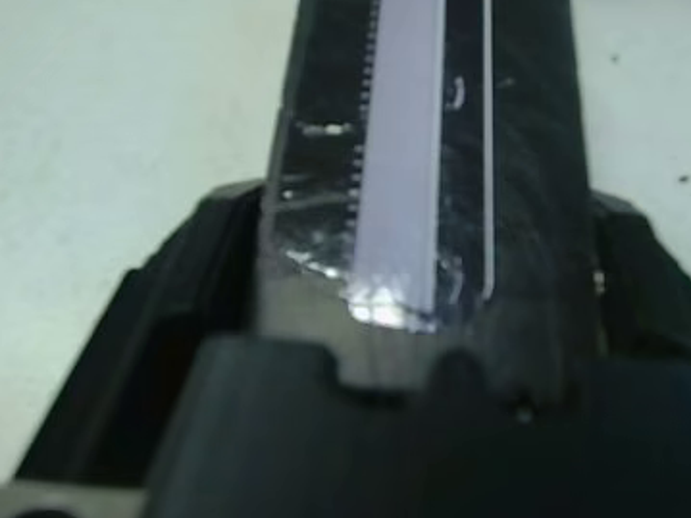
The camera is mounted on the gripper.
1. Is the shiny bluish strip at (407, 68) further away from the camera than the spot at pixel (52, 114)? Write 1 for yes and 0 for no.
0
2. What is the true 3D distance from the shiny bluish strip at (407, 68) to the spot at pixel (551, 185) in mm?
37
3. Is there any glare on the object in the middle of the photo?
Yes, bright light is reflecting off its shiny surface.
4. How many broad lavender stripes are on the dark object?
Just one.
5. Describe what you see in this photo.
A dark, shiny object with a broad pale lavender stripe and a thin white line sits between black gripper parts. Behind it is a plain whitish surface with a few small dark specks. The picture is somewhat blurry.
